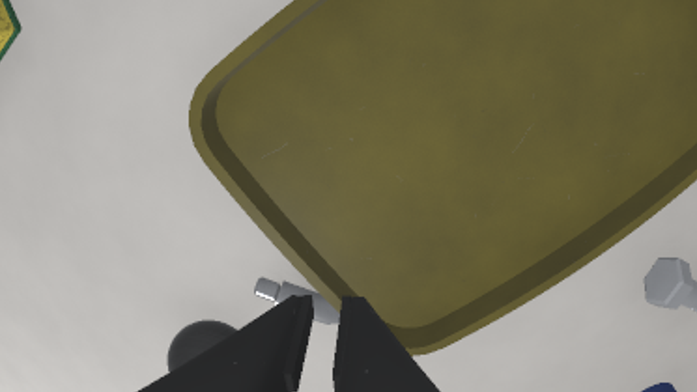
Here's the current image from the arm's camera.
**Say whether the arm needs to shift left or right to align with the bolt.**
right

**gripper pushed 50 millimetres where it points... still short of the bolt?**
yes

